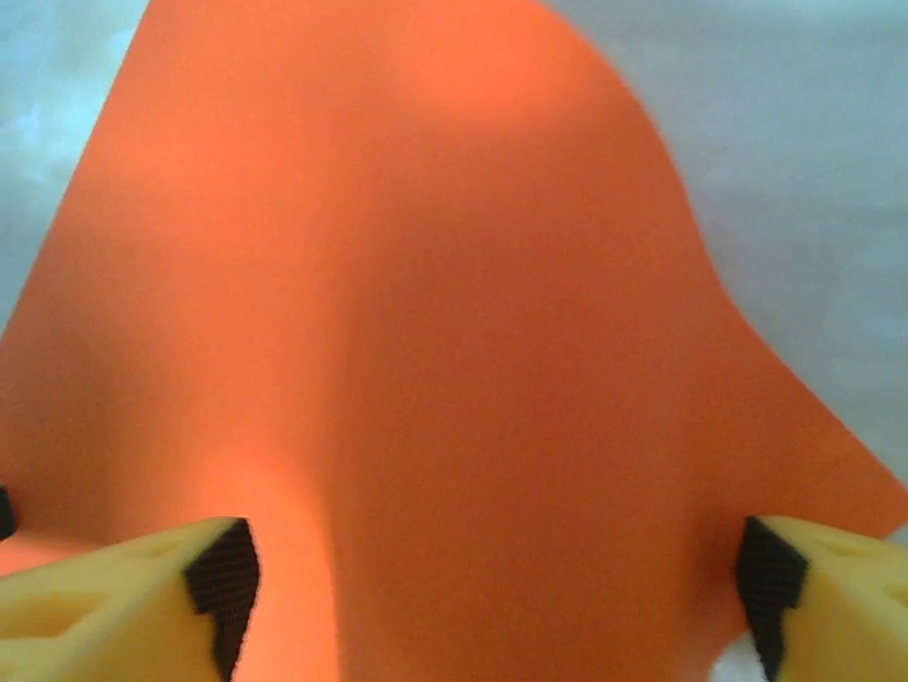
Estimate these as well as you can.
offset from gripper axis to the paper at (434, 295): left 1.2 centimetres, up 2.8 centimetres
the paper at (434, 295) axial distance ahead of gripper: 3.3 centimetres
